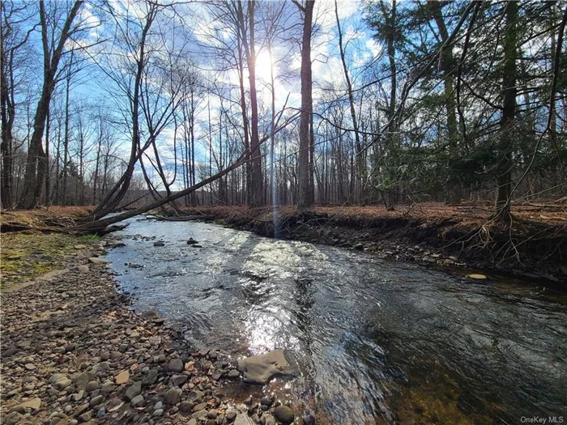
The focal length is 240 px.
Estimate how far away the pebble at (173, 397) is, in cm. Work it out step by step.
Opposite edges: (173, 387), (173, 405)
Real size ≈ 12.9 cm
Size in the image = 405 - 387 = 18 px
Distance from the camera = focal length · real size / size in the image = 240 · 12.9 / 18 = 172.0 cm
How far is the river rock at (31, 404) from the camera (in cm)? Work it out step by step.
Opposite edges: (18, 405), (40, 406)
Real size ≈ 15.0 cm
Size in the image = √((40 - 18)² + (406 - 405)²) = 22 px
Distance from the camera = focal length · real size / size in the image = 240 · 15.0 / 22 = 163.6 cm
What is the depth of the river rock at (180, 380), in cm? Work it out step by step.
Opposite edges: (170, 380), (187, 380)
Real size ≈ 12.8 cm
Size in the image = 187 - 170 = 17 px
Distance from the camera = focal length · real size / size in the image = 240 · 12.8 / 17 = 180.7 cm
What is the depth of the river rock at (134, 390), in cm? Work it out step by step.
Opposite edges: (124, 397), (141, 384)
Real size ≈ 15.6 cm
Size in the image = √((141 - 124)² + (397 - 384)²) = 21 px
Distance from the camera = focal length · real size / size in the image = 240 · 15.6 / 21 = 178.3 cm
